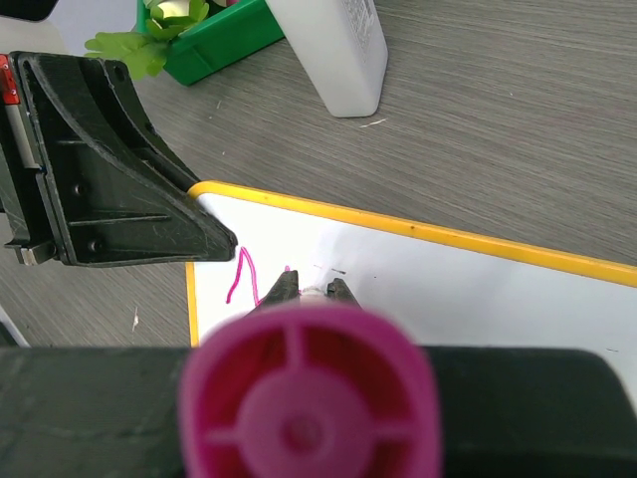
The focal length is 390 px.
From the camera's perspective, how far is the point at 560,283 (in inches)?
5.12

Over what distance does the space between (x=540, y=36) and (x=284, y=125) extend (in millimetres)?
234

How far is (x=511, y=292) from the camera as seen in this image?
139 mm

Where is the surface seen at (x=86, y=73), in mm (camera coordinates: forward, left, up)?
(191, 116, 82)

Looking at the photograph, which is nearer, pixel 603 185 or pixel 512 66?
pixel 603 185

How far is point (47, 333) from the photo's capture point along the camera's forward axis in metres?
0.417

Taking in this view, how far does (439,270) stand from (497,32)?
0.922 ft

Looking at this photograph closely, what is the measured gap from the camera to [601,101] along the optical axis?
281 mm

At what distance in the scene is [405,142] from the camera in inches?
13.01

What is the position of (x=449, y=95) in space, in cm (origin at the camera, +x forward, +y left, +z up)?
(32.9, -11.0, 12.2)

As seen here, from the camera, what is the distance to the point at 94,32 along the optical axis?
55.2 centimetres

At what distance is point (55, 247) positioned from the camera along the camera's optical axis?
194 millimetres

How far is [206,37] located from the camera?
1.296 ft

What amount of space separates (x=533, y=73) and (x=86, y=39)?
1.897ft

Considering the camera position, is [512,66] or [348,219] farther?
[512,66]

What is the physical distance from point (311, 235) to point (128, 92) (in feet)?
0.431

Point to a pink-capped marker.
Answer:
[309,397]

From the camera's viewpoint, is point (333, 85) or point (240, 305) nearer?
point (240, 305)
